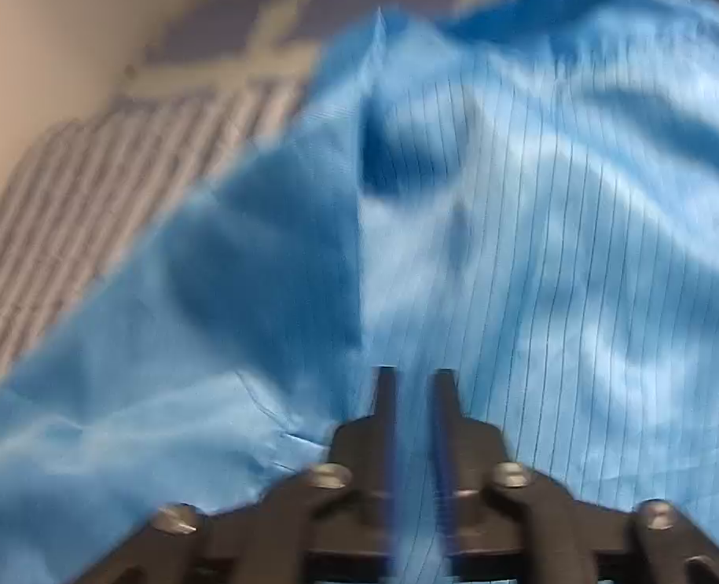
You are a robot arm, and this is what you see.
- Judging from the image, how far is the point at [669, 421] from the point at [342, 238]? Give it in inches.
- about 3.7 in
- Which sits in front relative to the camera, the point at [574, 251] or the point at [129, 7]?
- the point at [574, 251]
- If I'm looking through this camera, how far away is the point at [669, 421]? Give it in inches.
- about 3.8 in
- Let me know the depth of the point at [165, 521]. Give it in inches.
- about 2.6 in
